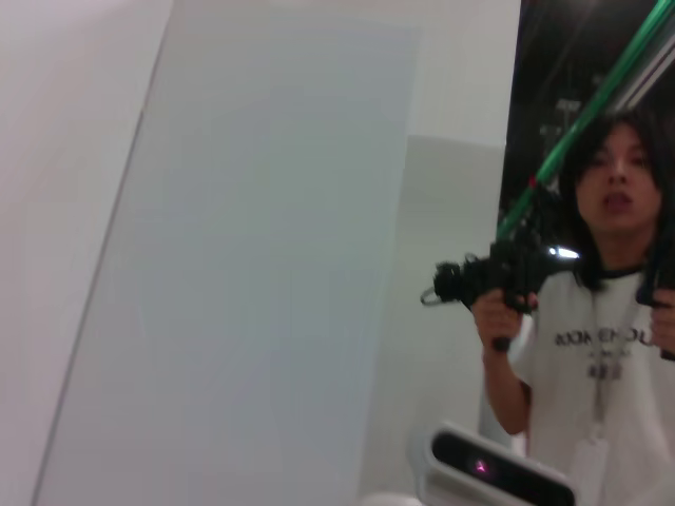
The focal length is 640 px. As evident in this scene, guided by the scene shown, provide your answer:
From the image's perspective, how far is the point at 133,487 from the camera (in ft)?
2.521

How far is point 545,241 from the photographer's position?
3.932 ft

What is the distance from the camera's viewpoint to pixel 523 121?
4.309 m

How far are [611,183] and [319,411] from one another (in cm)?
63.3

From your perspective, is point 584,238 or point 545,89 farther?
point 545,89

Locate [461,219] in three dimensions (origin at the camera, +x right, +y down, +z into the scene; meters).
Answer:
(0.375, -0.103, 1.840)

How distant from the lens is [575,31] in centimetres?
352.0

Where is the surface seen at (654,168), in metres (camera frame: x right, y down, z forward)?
(0.526, -0.143, 1.054)

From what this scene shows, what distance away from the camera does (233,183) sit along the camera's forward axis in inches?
35.05

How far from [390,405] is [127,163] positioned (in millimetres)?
1056

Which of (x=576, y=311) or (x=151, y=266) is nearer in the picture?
(x=151, y=266)

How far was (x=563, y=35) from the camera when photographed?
3622 mm

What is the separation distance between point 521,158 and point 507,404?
11.667 feet

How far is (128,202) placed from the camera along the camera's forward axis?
87.8 centimetres

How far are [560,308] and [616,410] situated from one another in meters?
0.206

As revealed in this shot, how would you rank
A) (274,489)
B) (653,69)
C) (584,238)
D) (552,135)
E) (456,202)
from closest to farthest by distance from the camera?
(274,489) → (584,238) → (456,202) → (653,69) → (552,135)

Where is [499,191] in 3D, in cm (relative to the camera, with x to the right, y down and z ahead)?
(48.7, -18.6, 185.6)

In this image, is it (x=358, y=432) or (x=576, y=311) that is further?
(x=576, y=311)

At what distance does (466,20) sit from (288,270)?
149.1 cm

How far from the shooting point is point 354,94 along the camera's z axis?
93.6cm

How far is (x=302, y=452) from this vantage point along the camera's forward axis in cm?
78.3

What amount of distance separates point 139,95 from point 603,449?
0.842 meters

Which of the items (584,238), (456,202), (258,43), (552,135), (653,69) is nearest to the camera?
(258,43)
